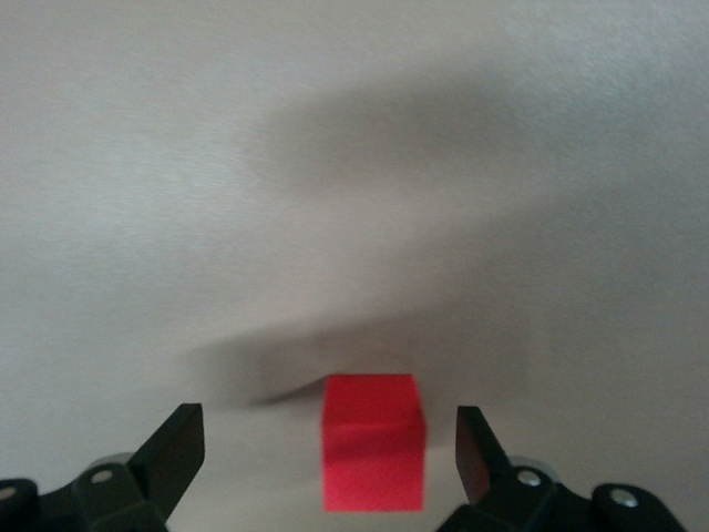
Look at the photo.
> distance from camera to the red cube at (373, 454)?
140 mm
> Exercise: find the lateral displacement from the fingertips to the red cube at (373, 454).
right 16 mm
